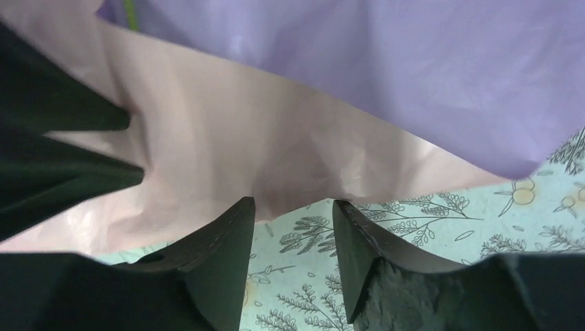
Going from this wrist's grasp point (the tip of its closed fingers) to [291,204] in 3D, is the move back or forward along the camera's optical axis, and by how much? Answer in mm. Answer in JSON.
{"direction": "forward", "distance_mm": 21}

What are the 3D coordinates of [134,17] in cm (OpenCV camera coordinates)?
(-9.4, -8.8, 17.1)

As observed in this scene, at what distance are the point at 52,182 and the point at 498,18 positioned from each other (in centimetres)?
22.3

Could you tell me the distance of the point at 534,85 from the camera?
0.154 m

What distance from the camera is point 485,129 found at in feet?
0.519

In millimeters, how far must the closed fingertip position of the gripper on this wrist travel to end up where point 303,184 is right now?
20

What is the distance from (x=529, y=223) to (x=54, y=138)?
228mm

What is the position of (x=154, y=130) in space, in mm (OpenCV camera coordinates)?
(-79, -22, 167)

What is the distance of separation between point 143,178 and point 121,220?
3.5 centimetres

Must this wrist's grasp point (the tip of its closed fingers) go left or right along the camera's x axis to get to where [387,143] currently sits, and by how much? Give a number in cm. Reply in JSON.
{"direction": "right", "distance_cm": 5.1}

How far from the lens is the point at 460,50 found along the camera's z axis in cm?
15.6

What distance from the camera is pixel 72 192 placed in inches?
5.21

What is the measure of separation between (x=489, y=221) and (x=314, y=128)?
0.109 metres

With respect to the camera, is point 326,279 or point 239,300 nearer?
point 239,300

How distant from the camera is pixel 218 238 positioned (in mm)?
92

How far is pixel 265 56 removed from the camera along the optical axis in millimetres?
166

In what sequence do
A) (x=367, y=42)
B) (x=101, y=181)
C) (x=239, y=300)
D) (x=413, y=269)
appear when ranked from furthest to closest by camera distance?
(x=367, y=42) > (x=101, y=181) > (x=239, y=300) > (x=413, y=269)

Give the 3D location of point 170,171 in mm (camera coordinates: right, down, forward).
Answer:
(-71, 1, 168)

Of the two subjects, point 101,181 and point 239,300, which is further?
point 101,181

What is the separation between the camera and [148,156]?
17.0 centimetres

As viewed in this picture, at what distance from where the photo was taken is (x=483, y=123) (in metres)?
0.158

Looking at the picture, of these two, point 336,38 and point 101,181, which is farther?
point 336,38

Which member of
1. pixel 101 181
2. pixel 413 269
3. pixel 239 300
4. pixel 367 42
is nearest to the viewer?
pixel 413 269

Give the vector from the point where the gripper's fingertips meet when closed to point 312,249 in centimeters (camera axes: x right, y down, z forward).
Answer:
(1.1, 2.9, 2.4)

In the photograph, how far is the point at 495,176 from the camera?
0.160 meters

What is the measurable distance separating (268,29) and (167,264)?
0.456 feet

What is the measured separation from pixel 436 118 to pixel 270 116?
3.53 inches
